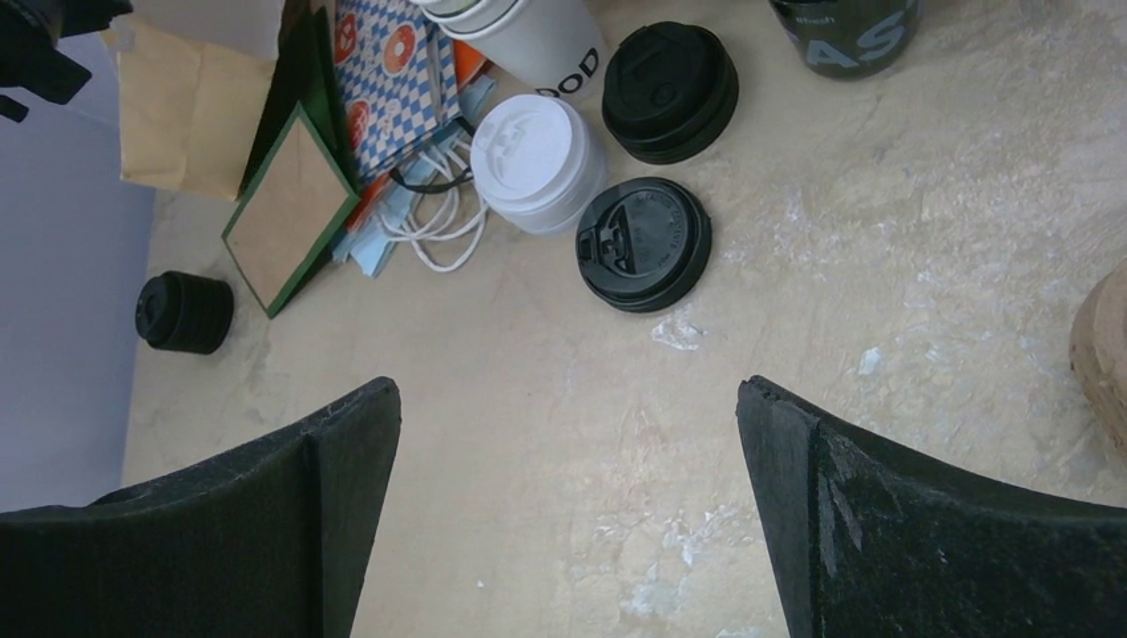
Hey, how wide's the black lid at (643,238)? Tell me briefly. 8.8 cm, roughly.
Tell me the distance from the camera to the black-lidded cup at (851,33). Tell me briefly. Looks like 28.7 cm.
